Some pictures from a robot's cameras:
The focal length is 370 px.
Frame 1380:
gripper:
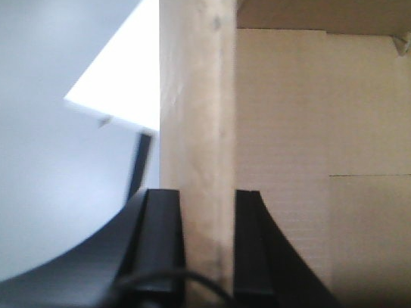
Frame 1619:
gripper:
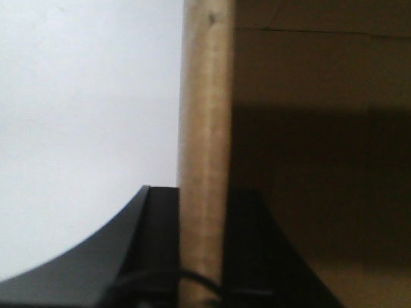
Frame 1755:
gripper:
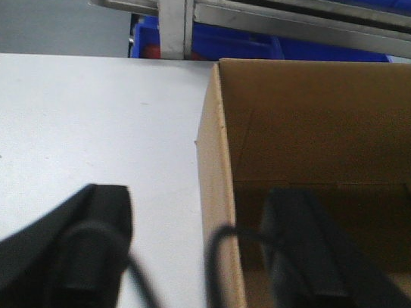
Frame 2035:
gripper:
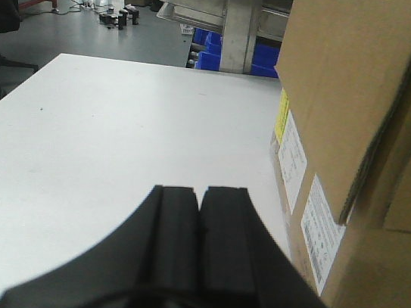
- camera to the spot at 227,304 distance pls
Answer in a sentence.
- The spot at 227,304 sits 7.0 centimetres from the camera.
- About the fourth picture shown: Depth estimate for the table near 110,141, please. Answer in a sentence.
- The table near 110,141 is at a depth of 45.9 centimetres.
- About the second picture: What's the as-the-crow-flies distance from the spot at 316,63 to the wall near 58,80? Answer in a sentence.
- The actual distance between the spot at 316,63 and the wall near 58,80 is close to 29.4 centimetres.
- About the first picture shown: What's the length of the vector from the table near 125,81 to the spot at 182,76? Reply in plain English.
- Straight-line distance, the table near 125,81 to the spot at 182,76: 63.8 centimetres.
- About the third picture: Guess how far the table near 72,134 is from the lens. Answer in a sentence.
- The camera depth at the table near 72,134 is 60.2 centimetres.
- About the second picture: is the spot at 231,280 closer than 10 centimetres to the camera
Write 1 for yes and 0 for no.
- 1
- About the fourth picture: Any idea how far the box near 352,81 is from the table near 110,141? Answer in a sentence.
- Measured point to point, the box near 352,81 and the table near 110,141 are 32.5 centimetres apart.
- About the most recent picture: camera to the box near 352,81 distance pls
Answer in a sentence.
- Looking through the camera, the box near 352,81 is about 20.1 centimetres away.
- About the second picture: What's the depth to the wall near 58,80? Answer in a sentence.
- The depth of the wall near 58,80 is 43.6 centimetres.
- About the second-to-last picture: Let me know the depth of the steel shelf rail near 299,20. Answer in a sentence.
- The steel shelf rail near 299,20 appears at a camera distance of 68.4 centimetres.
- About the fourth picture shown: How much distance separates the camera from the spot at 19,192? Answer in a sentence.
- By my estimate, the spot at 19,192 is 35.6 centimetres from the camera.
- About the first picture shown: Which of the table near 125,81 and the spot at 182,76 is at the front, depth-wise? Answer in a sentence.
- Of the table near 125,81 and the spot at 182,76, the one in front from the camera's view is the spot at 182,76.
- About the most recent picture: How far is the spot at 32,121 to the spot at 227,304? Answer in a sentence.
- In the real scene, the spot at 32,121 and the spot at 227,304 are separated by 47.0 centimetres, point to point.
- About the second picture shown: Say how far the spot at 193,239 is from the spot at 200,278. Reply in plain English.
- Straight-line distance, the spot at 193,239 to the spot at 200,278: 0.8 centimetres.
